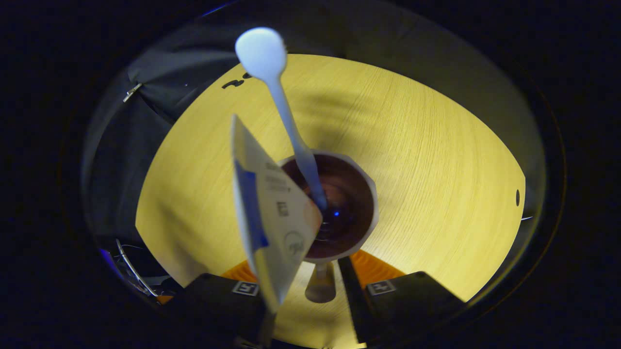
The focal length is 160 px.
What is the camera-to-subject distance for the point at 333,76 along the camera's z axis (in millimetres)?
259

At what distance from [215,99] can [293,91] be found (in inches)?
8.18

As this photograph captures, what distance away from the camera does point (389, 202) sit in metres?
0.190

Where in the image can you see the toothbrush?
(281,102)

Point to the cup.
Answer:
(339, 203)

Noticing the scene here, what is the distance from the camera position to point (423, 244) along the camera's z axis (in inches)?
6.54

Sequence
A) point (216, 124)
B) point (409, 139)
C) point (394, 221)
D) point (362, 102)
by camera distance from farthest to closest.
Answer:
point (216, 124) → point (362, 102) → point (409, 139) → point (394, 221)

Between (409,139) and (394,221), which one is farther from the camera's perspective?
(409,139)

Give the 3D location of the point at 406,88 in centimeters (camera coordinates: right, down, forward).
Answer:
(20.7, -22.3, 23.3)

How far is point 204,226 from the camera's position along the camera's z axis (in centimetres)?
21.3

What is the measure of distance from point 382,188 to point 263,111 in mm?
248

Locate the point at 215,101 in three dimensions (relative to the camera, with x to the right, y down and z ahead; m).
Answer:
(-0.234, -0.220, 0.285)

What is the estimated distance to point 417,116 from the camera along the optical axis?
0.707ft

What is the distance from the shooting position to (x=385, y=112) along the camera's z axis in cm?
22.4

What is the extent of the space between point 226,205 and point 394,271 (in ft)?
0.770

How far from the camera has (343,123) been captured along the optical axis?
22.8 cm

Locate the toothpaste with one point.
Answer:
[271,213]

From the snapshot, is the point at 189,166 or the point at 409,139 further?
the point at 189,166

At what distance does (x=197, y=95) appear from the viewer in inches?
16.17

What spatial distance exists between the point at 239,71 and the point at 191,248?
20.19 inches
